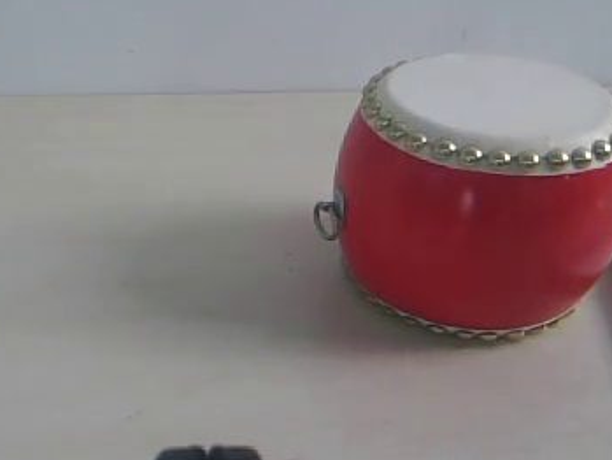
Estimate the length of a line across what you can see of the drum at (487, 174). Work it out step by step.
Real size ~ 14.0 cm
Endpoints: (426, 327), (533, 62)
Apparent size = sqrt((533 - 426)**2 + (327 - 62)**2) = 286 px
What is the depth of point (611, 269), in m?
0.467
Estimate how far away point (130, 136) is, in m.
0.596
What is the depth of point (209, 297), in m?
0.445
